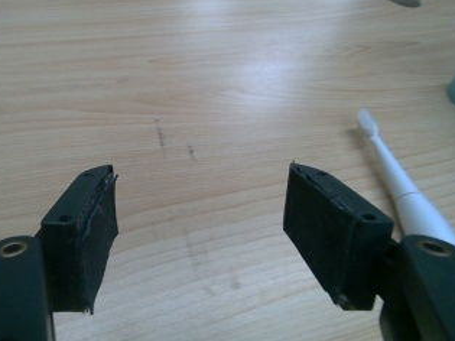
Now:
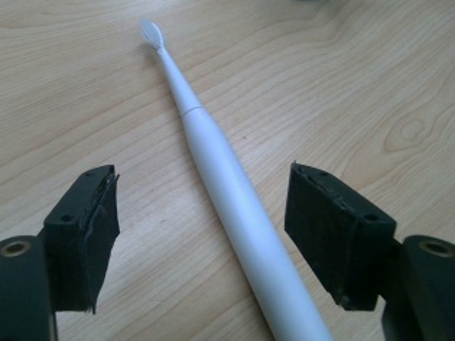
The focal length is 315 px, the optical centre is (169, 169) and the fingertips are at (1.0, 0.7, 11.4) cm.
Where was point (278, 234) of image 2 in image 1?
out of view
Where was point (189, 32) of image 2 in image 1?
[390, 130]
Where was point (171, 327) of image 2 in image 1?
out of view
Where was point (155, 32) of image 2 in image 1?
[369, 122]
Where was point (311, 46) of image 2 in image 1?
out of view
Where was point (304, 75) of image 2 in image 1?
out of view
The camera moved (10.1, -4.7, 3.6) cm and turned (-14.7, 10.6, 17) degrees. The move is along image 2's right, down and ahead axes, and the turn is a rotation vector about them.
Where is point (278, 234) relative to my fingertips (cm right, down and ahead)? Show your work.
In image 1: out of view, so can't triangulate
Depth by eye ≈ 17.4 cm
Right of the camera = (x - centre x) × depth / focal length = (278 - 169) × 17.4 / 315 = 6.0 cm
Down from the camera = (y - centre y) × depth / focal length = (234 - 169) × 17.4 / 315 = 3.6 cm
From the fingertips = (right, down, depth) - fingertips = (6.0, 3.6, 17.4) - (1.0, 0.7, 11.4) = (5.0, 2.9, 6.0) cm
Between the fingers? no
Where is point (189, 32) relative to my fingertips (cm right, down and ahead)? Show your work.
In image 1: (390, 130)
Lens distortion: small
Without the rotation = (390, 130) rotated by (14.7, -10.6, -17) degrees = (296, -3)
Parallax in x = 296 - 189 = 107 px
Pixels from centre = 296 - 169 = 127 px
Depth = (focal length × move right - pixels from centre × move ahead) / parallax = (315 × 10.1 - 127 × 3.6) / 107 = (3181.5 - 457.2) / 107 = 2724.3 / 107 = 25.5 cm
Right of the camera = (x - centre x) × depth / focal length = (189 - 169) × 25.5 / 315 = 1.6 cm
Down from the camera = (y - centre y) × depth / focal length = (32 - 169) × 25.5 / 315 = -11.1 cm
From the fingertips = (right, down, depth) - fingertips = (1.6, -11.1, 25.5) - (1.0, 0.7, 11.4) = (0.6, -11.8, 14.1) cm
Between the fingers? no
